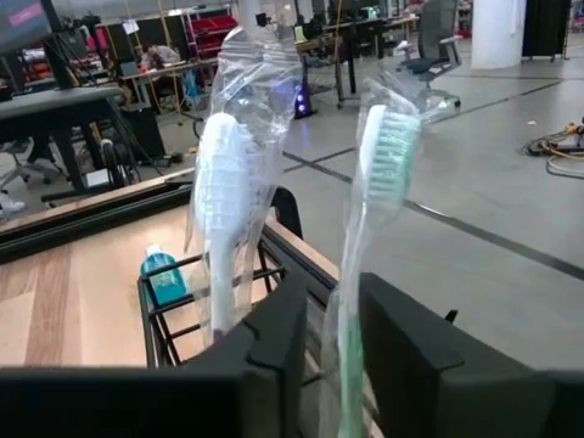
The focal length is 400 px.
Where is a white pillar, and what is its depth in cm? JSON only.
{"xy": [493, 46], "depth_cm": 508.3}
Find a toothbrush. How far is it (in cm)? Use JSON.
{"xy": [223, 196], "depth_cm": 10.3}
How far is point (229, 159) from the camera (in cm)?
10.2
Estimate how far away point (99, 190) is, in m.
3.175
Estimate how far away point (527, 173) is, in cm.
249.9
